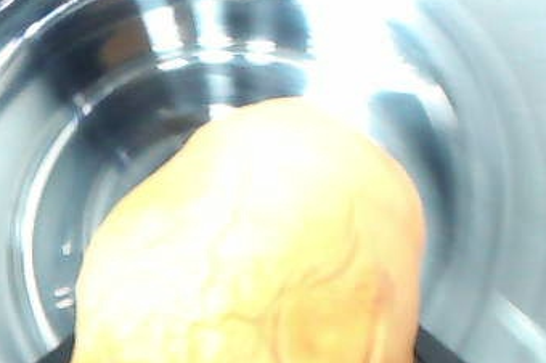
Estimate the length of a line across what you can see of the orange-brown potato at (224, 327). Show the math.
Real span: about 4.6 cm
Edges: (76, 327), (416, 327)
Span in the image = 416 - 76 = 340 px
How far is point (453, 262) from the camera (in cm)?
27.0
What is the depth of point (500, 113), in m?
0.266
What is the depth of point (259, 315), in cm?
8.6
